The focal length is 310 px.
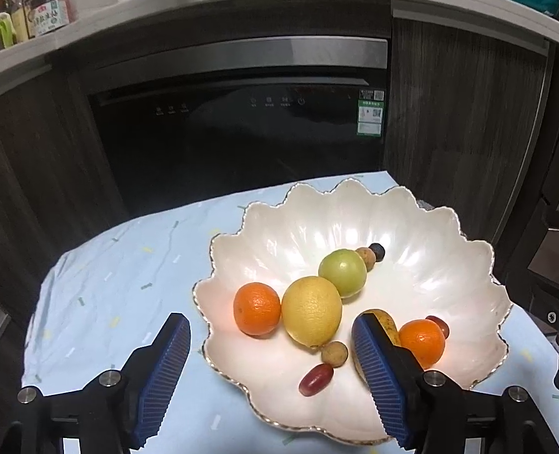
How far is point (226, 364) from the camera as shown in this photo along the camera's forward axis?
205 mm

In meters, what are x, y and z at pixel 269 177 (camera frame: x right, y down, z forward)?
(-0.019, -0.097, 0.602)

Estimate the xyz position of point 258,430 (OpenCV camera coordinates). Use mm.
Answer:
(-16, 165, 209)

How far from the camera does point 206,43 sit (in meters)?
0.438

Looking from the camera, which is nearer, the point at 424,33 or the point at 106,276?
the point at 106,276

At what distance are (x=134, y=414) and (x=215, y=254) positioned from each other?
0.733ft

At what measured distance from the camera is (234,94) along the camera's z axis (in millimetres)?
494

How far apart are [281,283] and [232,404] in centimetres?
13.5

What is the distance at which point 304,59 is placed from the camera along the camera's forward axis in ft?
1.440

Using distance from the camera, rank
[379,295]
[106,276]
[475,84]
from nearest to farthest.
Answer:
1. [379,295]
2. [106,276]
3. [475,84]

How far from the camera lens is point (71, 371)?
0.237 metres

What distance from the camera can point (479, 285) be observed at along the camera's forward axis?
248mm

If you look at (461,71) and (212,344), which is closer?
(212,344)

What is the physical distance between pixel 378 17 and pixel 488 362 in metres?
0.467

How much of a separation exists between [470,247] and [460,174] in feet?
1.064

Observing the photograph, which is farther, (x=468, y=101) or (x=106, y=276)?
(x=468, y=101)

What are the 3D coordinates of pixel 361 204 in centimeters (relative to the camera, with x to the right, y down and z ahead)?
(9.6, -2.6, 35.0)

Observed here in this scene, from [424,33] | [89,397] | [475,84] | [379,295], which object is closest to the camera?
[89,397]

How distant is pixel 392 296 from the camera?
29.9 cm

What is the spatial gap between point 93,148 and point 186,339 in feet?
2.131

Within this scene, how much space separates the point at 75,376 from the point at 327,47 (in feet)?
1.802

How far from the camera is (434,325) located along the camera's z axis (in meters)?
0.222

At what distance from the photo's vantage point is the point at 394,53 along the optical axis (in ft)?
1.337
